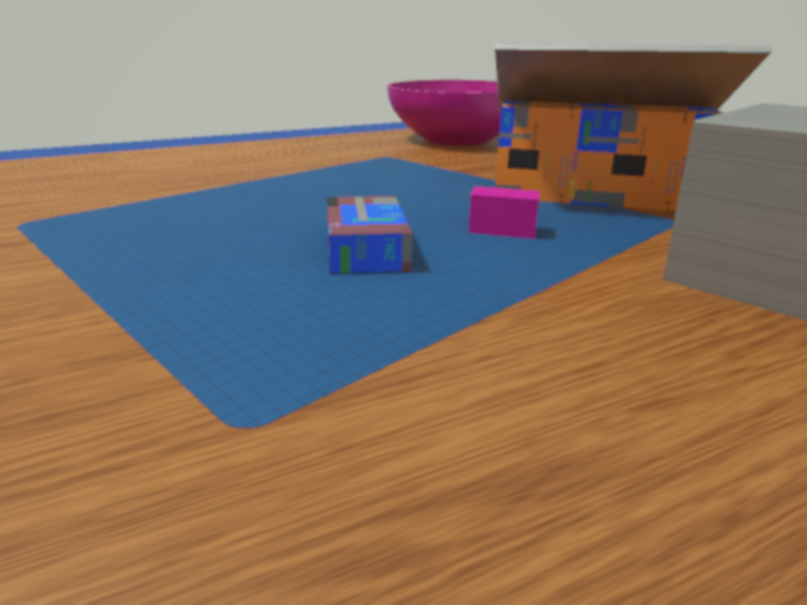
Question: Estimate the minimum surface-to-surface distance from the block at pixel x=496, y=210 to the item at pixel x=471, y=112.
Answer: roughly 21.6 centimetres

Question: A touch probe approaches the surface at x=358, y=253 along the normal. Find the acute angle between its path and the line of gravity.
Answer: roughly 90°

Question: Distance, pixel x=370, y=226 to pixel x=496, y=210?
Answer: roughly 8.7 centimetres

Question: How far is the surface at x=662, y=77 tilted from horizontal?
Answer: roughly 27°

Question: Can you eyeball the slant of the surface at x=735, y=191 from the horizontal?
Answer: roughly 90°

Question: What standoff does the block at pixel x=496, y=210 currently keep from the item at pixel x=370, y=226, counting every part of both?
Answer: roughly 4.2 centimetres

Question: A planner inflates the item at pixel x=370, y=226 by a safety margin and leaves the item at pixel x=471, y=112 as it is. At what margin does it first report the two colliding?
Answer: roughly 23.8 centimetres

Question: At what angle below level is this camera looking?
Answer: roughly 25°

